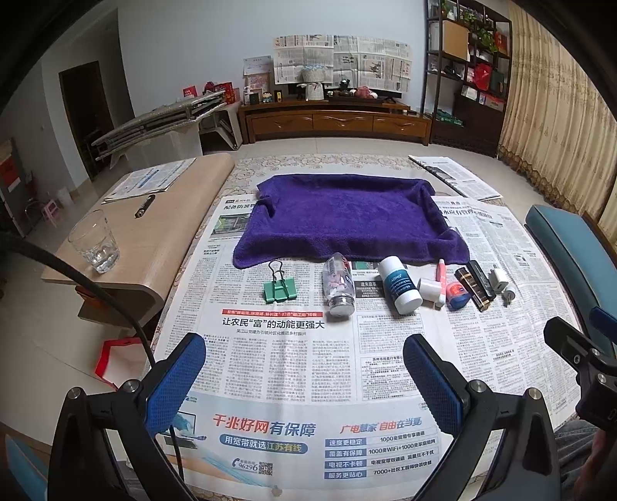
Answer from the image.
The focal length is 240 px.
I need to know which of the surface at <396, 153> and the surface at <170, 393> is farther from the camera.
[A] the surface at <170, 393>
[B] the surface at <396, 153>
[B] the surface at <396, 153>
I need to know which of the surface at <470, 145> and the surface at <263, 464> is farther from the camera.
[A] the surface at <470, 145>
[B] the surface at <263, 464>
[A] the surface at <470, 145>
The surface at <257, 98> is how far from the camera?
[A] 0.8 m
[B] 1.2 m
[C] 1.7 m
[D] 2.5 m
[C] 1.7 m
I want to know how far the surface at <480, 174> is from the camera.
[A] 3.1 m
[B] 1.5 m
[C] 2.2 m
[B] 1.5 m
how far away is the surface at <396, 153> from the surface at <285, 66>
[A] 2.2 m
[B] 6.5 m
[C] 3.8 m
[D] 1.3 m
[D] 1.3 m
